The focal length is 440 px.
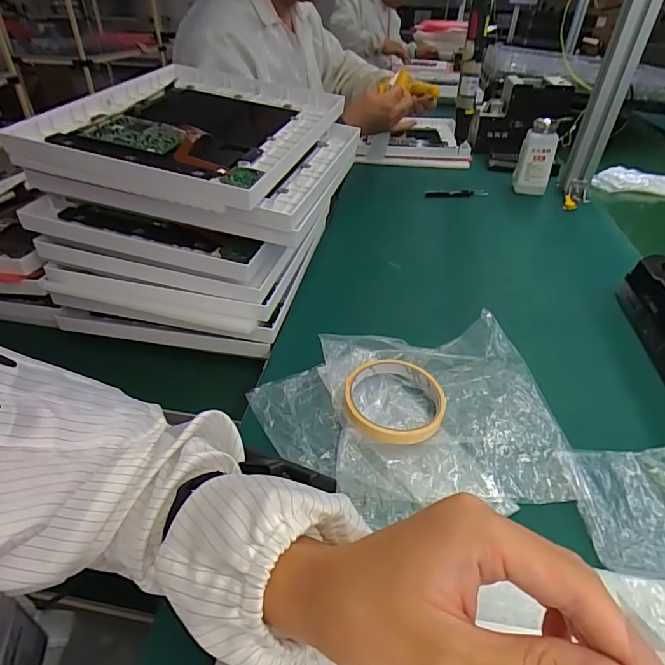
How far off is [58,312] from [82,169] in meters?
0.183

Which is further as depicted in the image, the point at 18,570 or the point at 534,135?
the point at 534,135

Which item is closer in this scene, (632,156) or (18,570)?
(18,570)

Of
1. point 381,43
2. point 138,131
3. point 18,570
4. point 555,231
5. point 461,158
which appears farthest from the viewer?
point 381,43

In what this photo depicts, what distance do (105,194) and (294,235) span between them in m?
0.192

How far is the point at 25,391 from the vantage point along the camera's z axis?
0.245 m

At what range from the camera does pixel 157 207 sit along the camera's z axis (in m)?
0.423

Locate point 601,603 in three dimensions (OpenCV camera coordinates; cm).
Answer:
(8.4, 8.4, 14.0)

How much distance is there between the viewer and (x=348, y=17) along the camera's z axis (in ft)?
5.460

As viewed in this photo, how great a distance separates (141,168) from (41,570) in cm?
30.4

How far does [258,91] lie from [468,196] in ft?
1.321

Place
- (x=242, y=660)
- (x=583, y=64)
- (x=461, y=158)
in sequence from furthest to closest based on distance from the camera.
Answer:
1. (x=583, y=64)
2. (x=461, y=158)
3. (x=242, y=660)

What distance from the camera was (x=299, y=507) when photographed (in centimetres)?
21.1

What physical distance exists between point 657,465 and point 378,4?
1974 mm

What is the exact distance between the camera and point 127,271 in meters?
0.456

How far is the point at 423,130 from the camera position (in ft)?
3.598

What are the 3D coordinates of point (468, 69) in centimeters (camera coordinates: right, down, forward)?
(24.6, -47.7, 80.5)

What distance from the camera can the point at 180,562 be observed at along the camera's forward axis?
8.25 inches

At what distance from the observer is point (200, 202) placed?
1.281ft

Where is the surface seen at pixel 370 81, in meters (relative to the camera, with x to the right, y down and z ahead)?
(0.080, -0.533, 0.942)

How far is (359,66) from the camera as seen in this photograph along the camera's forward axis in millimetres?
949

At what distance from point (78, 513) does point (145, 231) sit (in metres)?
0.307
